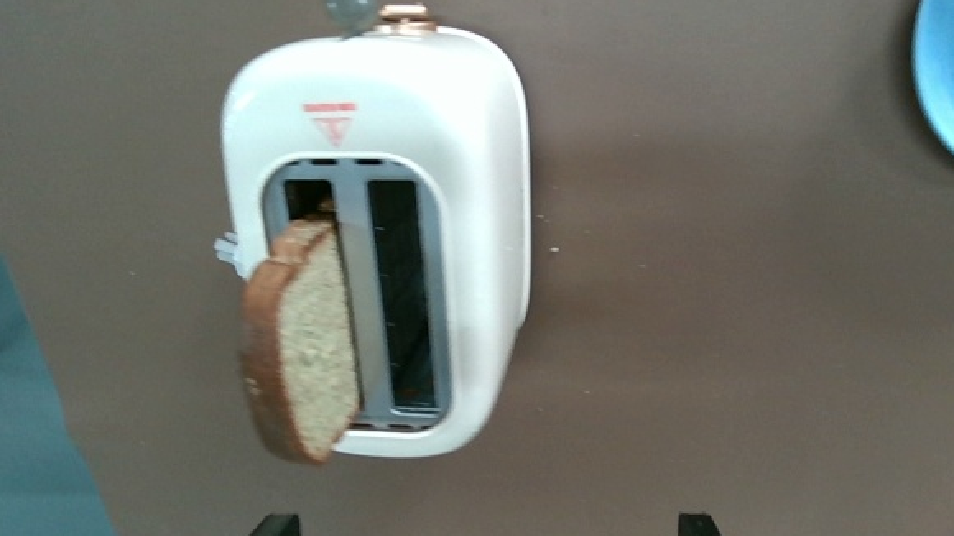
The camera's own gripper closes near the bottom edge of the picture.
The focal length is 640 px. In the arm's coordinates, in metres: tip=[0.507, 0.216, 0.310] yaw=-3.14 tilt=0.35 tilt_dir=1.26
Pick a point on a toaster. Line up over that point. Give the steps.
Toaster: at (389, 124)
Spot straight below the gripper: (566, 191)
Offset right in the picture ≈ -0.069 m
Offset up in the picture ≈ 0.076 m
Picture right, in the arm's axes = (cos(yaw), sin(yaw)) = (cos(-3.14), sin(-3.14)) = (-1.000, -0.002)
Picture up, in the arm's axes = (-sin(yaw), cos(yaw)) = (0.002, -1.000)
Move = offset right × picture right + offset up × picture up = -0.069 × (-1.000, -0.002) + 0.076 × (0.002, -1.000) = (0.069, -0.076) m
Target = tip + move = (0.507, 0.216) + (0.069, -0.076) = (0.576, 0.140) m
Distance to move = √(0.069² + (-0.076)²) = 0.103 m
Lined up before the move (within 0.02 m)? 0.103 ≥ 0.02, so no
